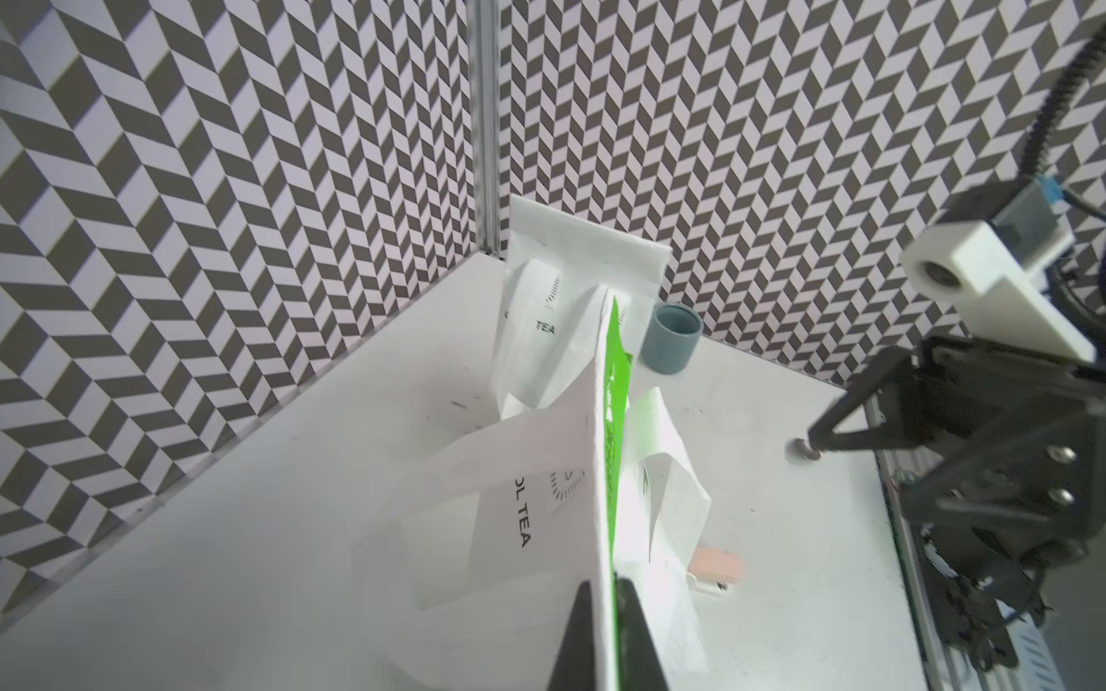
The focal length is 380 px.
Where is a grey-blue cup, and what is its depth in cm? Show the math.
Position in the image: (674, 332)
Opposite edges: (659, 372), (683, 305)
Apparent size = √((683 − 659)² + (372 − 305)²) = 71 px
Physical size ≈ 10.2 cm
Depth = focal length × physical size / apparent size = 380 × 10.2 / 71 = 54.6 cm
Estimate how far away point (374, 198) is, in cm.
46.9
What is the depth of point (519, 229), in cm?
27.8
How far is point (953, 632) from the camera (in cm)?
37.8
